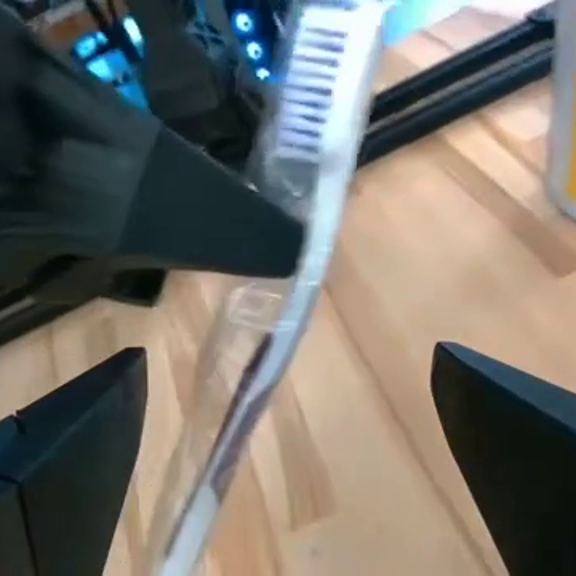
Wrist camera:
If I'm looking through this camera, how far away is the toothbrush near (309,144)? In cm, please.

10 centimetres

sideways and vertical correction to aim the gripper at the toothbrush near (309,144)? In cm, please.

Right 0 centimetres and up 4 centimetres

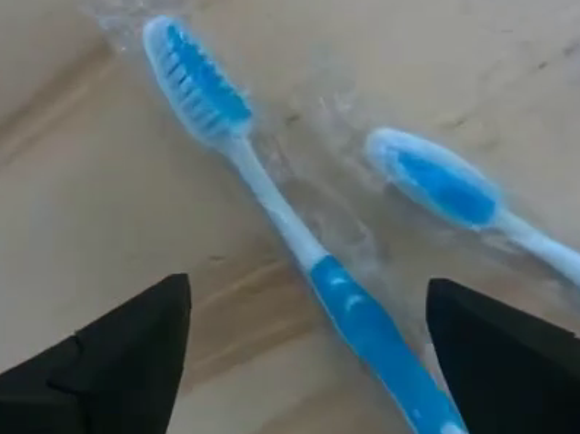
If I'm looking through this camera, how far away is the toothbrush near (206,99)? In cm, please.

11 centimetres

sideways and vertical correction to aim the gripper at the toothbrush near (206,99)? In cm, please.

Left 2 centimetres and up 4 centimetres

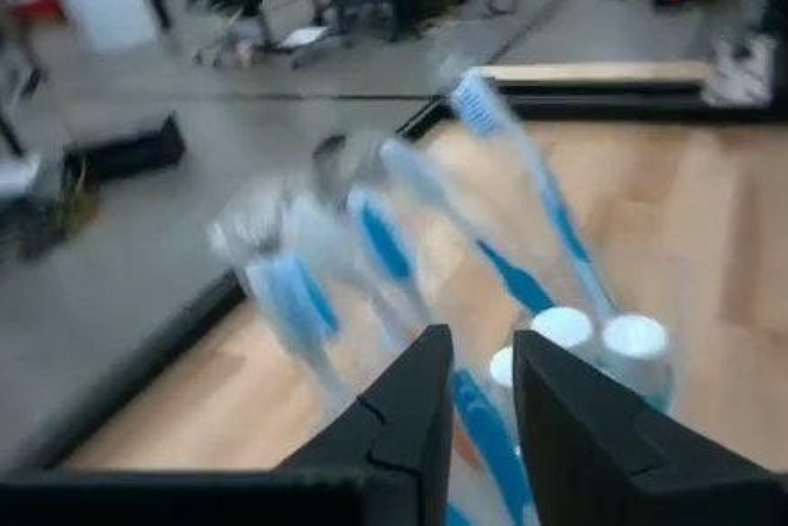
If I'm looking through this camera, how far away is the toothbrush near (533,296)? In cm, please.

39 centimetres

